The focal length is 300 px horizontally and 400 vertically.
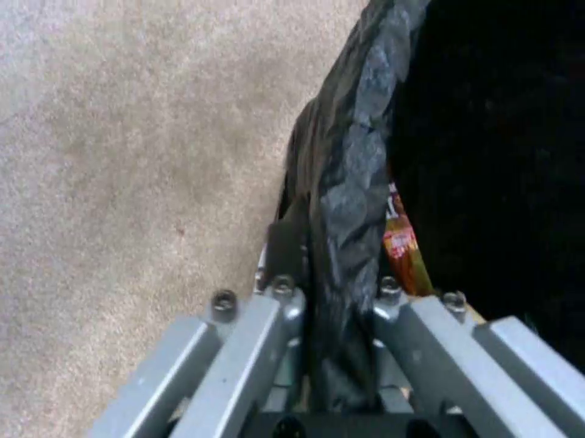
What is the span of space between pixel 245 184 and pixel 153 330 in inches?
6.03

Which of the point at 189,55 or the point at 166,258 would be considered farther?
the point at 189,55

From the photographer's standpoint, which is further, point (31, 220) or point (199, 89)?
point (199, 89)

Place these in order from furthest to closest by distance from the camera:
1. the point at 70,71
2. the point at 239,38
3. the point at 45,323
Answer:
the point at 239,38 → the point at 70,71 → the point at 45,323

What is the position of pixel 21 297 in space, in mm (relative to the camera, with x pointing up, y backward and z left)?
(-52, -269, 247)

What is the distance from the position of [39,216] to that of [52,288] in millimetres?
53

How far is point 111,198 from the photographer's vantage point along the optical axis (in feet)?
1.00

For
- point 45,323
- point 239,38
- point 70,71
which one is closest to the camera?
point 45,323

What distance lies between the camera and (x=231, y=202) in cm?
34.4

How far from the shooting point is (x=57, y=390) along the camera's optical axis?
0.876 feet

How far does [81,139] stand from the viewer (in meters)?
0.30

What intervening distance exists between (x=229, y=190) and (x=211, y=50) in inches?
5.37

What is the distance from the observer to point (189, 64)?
1.161ft

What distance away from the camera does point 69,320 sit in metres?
0.28

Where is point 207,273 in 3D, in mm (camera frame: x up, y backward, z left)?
(-43, -323, 92)

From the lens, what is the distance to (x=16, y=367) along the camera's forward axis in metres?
0.26

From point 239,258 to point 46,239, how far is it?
7.28 inches

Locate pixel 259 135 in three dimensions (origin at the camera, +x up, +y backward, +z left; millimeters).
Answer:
(78, -367, 40)

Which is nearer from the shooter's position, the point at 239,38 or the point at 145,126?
the point at 145,126

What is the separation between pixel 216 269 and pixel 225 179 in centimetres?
7.9

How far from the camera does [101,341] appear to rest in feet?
0.93

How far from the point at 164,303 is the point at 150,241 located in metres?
0.05

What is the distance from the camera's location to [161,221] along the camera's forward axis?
12.47 inches
